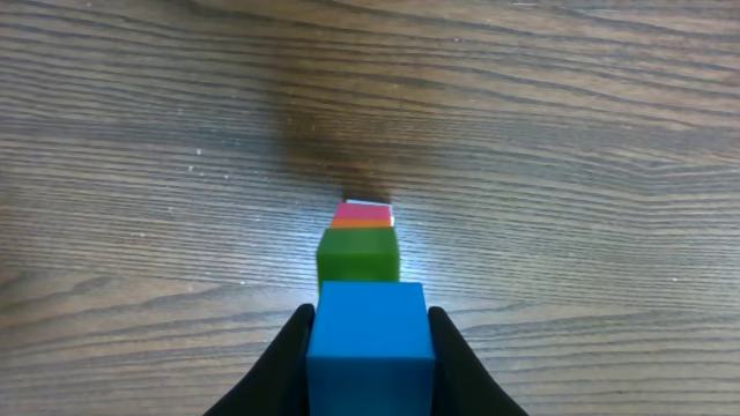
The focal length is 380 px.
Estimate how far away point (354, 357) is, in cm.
7.6
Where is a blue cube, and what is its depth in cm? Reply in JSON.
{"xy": [370, 353], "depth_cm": 7.7}
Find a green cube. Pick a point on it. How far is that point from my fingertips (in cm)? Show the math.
Where the fingertips would meet: at (369, 328), depth ≈ 9.9 cm
Green cube: at (359, 255), depth ≈ 11.9 cm
Forward = object depth - fingertip depth = 11.9 - 9.9 = 2.0 cm
Right of the fingertips ≈ -0.3 cm
Down from the fingertips ≈ -1.7 cm
Straight-line distance = sqrt(forward^2 + right^2 + down^2) = sqrt(2.0^2 + (-0.3)^2 + (-1.7)^2) = 2.6 cm
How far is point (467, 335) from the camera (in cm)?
23.7
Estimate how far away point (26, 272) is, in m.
0.228
